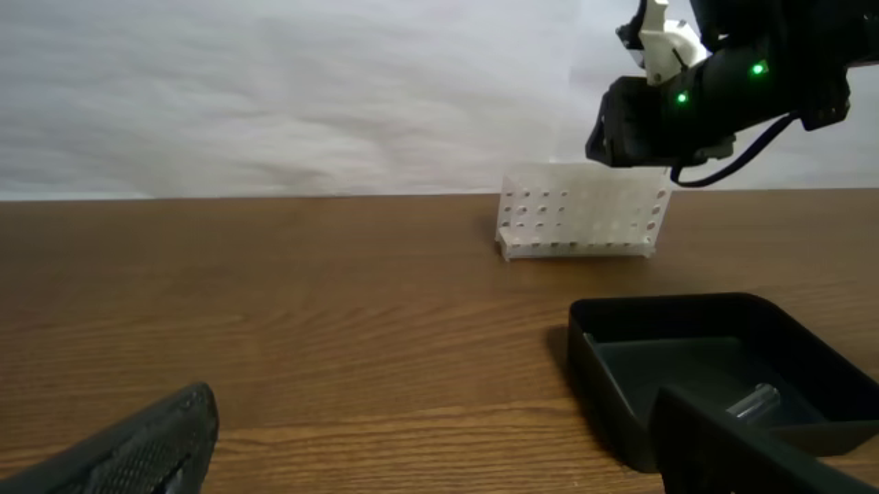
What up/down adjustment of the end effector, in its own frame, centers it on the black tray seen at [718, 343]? Go 174mm down.
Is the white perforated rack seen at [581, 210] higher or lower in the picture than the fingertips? In the picture, the white perforated rack seen at [581, 210] appears higher than the fingertips.
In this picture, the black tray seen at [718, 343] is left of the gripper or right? Easy: right.
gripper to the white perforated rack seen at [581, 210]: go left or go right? Hmm, right.
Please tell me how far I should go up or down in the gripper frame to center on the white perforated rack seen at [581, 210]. Move the gripper 106mm down.
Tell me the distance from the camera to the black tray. The black tray sits about 388mm away.
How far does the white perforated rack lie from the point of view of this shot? Somewhere near 485mm.
